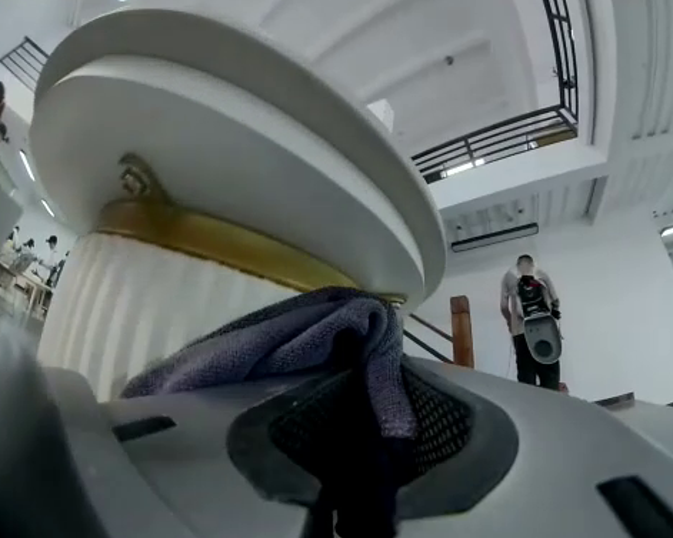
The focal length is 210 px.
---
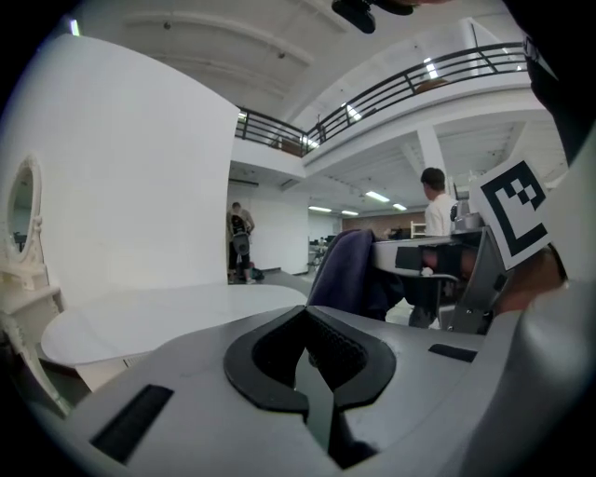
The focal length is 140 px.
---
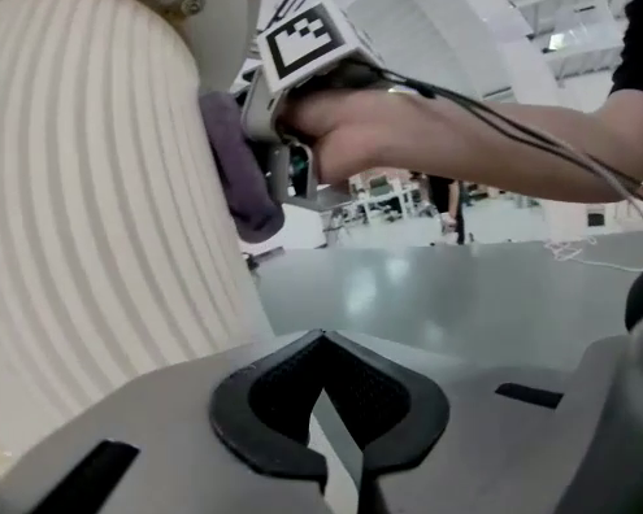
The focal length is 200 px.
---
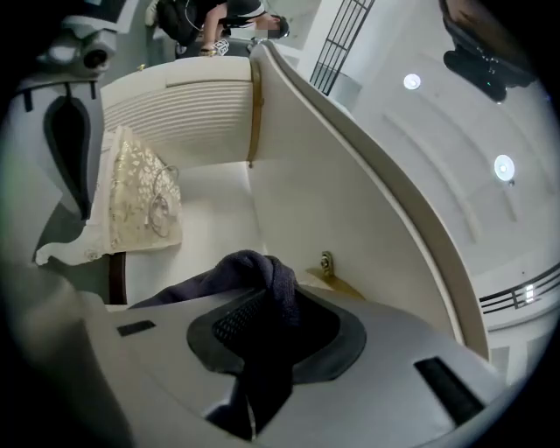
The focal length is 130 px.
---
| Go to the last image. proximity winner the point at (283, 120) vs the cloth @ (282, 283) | The cloth @ (282, 283). |
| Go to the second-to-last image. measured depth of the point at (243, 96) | 0.13 metres. |
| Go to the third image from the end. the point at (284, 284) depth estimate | 3.16 metres. |
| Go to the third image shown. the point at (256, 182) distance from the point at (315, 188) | 0.05 metres. |
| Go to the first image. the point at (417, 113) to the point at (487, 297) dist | 3.44 metres. |
